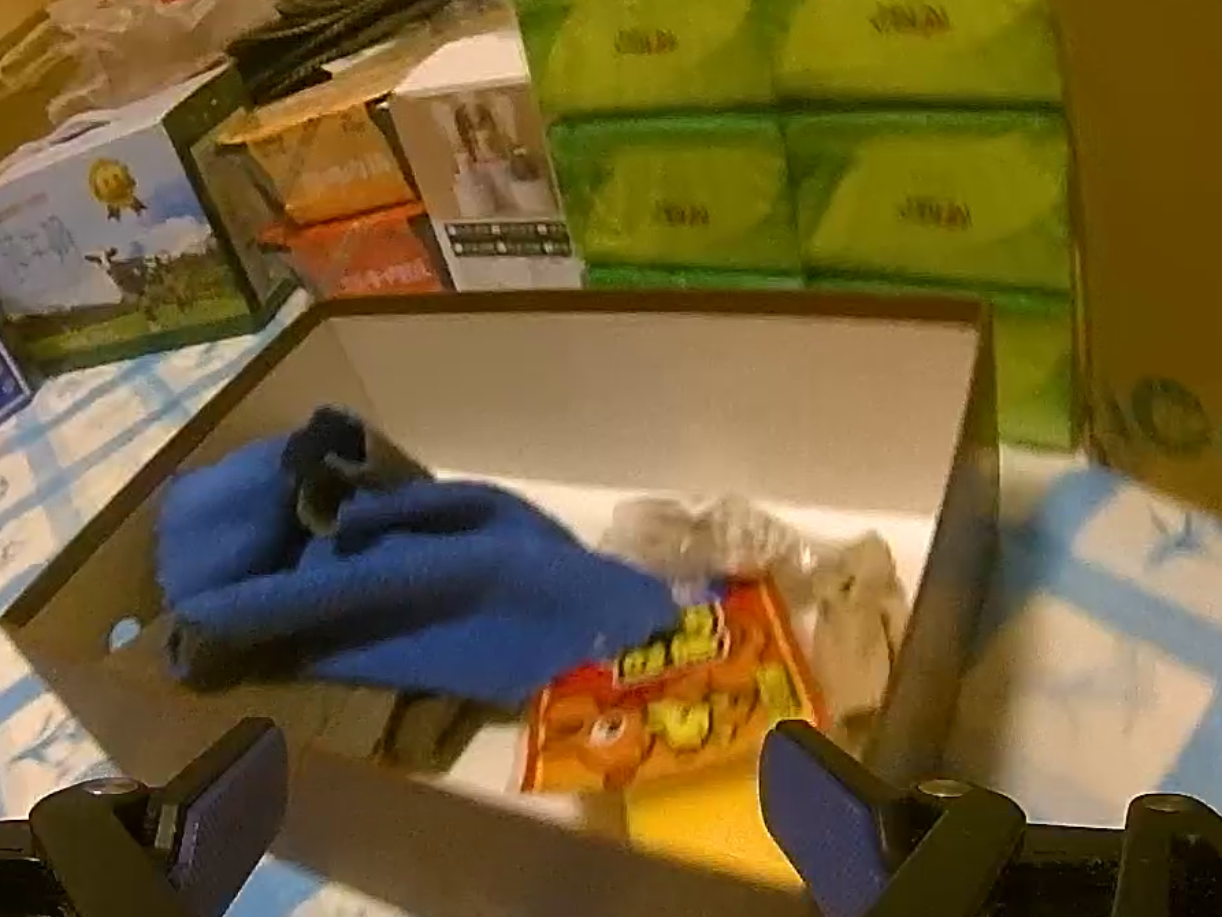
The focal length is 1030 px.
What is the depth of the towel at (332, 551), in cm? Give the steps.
Actual span ≈ 20.6 cm
Edge pixels: (158, 541), (640, 571)
Apparent span = √((640 - 158)² + (571 - 541)²) = 483 px
Distance from the camera = focal length × actual span / apparent span = 1030 × 20.6 / 483 = 43.9 cm
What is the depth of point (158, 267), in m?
0.81
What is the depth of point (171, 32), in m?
1.16
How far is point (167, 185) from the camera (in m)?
0.75
